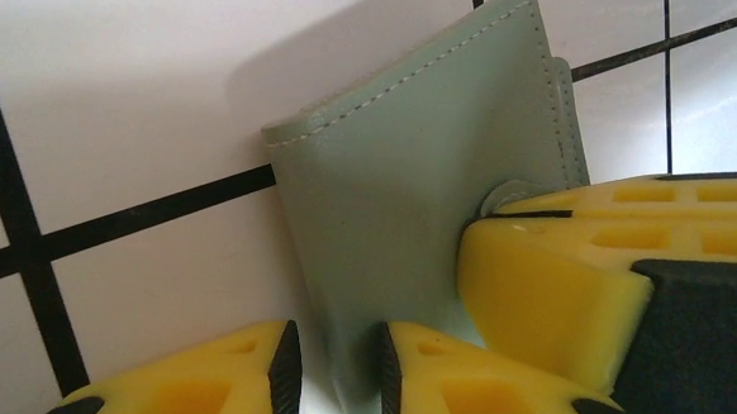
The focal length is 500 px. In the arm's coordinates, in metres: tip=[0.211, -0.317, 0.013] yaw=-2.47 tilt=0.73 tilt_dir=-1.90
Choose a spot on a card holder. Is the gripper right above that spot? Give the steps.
Card holder: at (421, 147)
Spot straight below the gripper: (336, 344)
Offset right in the picture ≈ 0.013 m
Offset up in the picture ≈ 0.037 m
Picture right, in the arm's axes = (cos(yaw), sin(yaw)) = (cos(-2.47), sin(-2.47)) = (-0.783, -0.622)
Picture up, in the arm's axes = (-sin(yaw), cos(yaw)) = (0.622, -0.783)
Move = offset right · picture right + offset up · picture up = 0.013 · (-0.783, -0.622) + 0.037 · (0.622, -0.783) = (0.013, -0.037) m
New position = tip + move = (0.211, -0.317) + (0.013, -0.037) = (0.224, -0.354) m
Length of the move = √(0.013² + (-0.037)²) = 0.039 m
Lined up (within 0.02 m)? 0.039 ≥ 0.02, so no
